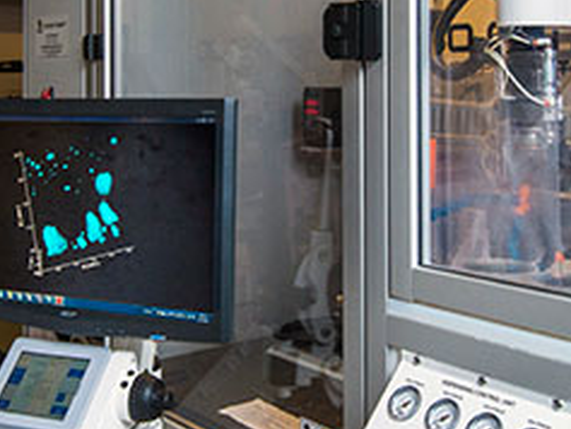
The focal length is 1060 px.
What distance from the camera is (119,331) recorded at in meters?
1.40

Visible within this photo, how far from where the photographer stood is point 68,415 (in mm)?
1351

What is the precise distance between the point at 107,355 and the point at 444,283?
1.49 feet

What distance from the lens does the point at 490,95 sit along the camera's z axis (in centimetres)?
148

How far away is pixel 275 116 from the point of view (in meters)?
1.95

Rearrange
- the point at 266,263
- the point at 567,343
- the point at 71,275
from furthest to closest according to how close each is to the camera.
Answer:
the point at 266,263
the point at 71,275
the point at 567,343

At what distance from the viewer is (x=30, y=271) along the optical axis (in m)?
1.46

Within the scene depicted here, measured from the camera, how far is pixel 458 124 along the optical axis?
57.5 inches

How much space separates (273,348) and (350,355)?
0.39m

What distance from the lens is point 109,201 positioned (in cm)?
140

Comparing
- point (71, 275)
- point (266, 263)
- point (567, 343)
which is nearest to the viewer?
point (567, 343)

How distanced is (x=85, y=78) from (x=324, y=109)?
577 millimetres

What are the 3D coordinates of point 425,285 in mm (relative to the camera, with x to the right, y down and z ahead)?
(180, 92, 1368)

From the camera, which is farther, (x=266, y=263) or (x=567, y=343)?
(x=266, y=263)

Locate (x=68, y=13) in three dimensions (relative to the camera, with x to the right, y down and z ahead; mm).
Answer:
(-456, -421, 2208)

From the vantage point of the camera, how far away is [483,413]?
1230 mm

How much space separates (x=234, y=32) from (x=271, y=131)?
223 millimetres

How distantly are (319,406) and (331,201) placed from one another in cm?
36

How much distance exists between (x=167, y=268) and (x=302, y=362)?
47cm

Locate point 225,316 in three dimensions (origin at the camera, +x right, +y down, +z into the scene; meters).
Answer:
(-0.08, 0.13, 1.34)

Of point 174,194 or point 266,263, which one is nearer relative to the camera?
point 174,194

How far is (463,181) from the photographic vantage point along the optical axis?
1464mm
